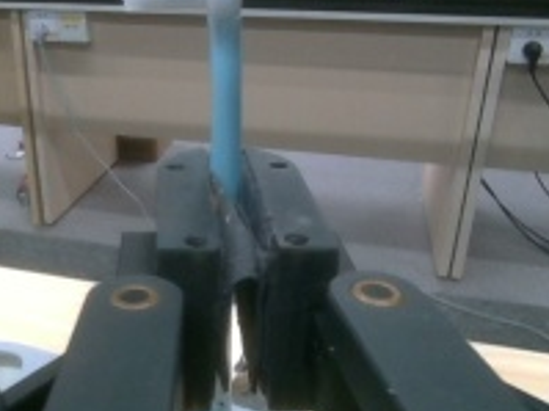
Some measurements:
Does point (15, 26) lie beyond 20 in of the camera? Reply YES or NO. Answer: YES
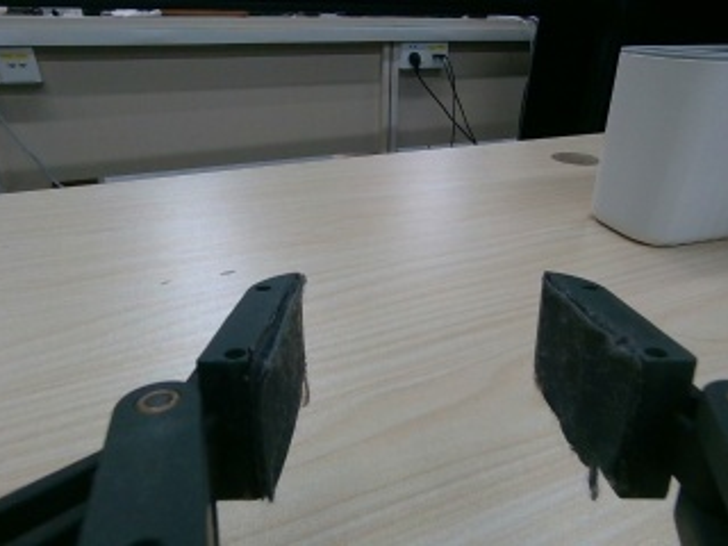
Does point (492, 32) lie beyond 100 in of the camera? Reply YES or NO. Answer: NO
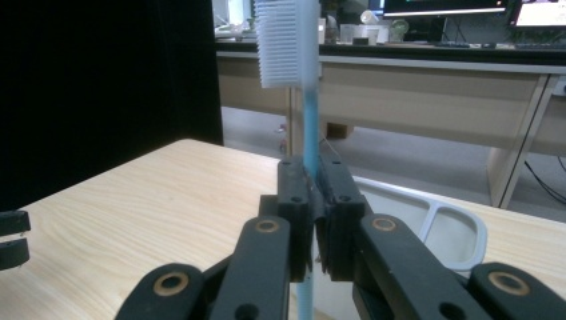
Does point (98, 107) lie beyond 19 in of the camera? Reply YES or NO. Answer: YES
